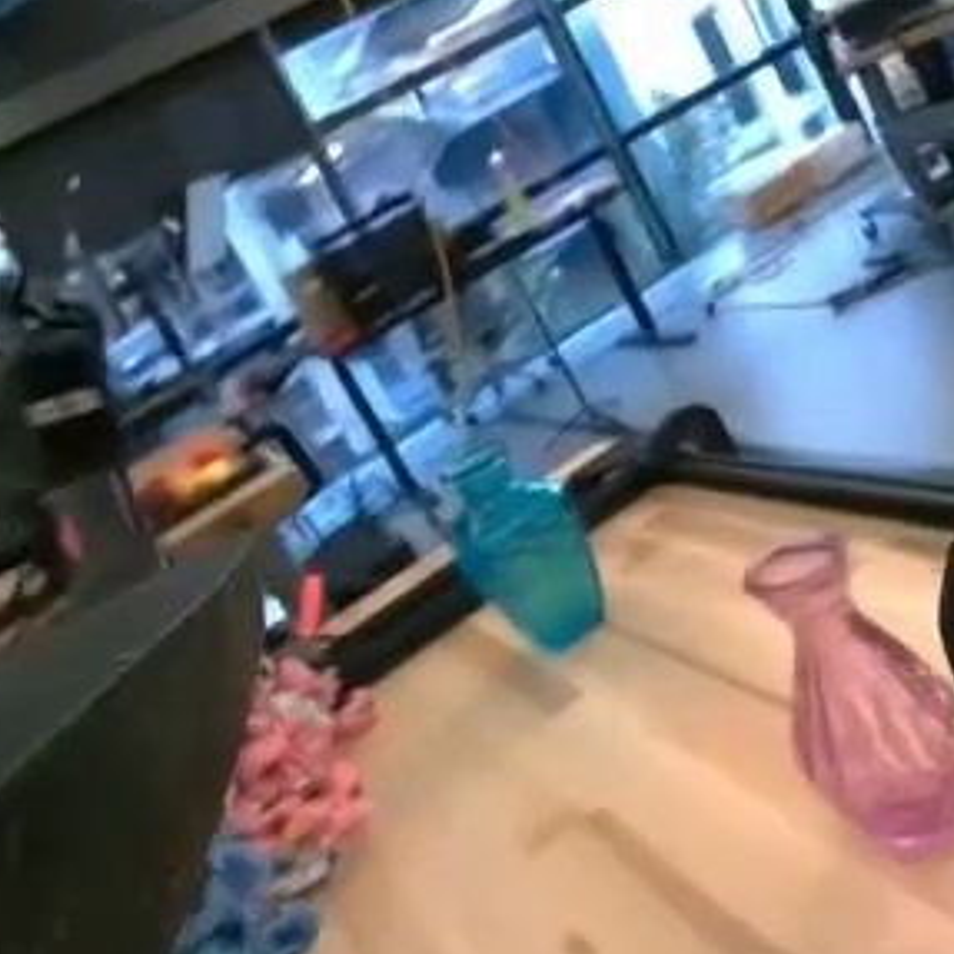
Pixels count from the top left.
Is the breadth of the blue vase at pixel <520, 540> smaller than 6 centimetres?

no

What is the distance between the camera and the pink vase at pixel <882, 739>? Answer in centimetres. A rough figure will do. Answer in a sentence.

The pink vase at pixel <882, 739> is at a depth of 36 centimetres.

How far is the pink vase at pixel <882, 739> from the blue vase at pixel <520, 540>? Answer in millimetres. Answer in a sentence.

Measured point to point, the pink vase at pixel <882, 739> and the blue vase at pixel <520, 540> are 303 millimetres apart.

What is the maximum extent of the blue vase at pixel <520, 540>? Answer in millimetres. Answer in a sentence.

Measured along its longest side, the blue vase at pixel <520, 540> is about 128 millimetres.

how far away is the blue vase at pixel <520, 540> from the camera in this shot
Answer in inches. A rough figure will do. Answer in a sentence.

The blue vase at pixel <520, 540> appears at a camera distance of 25 inches.

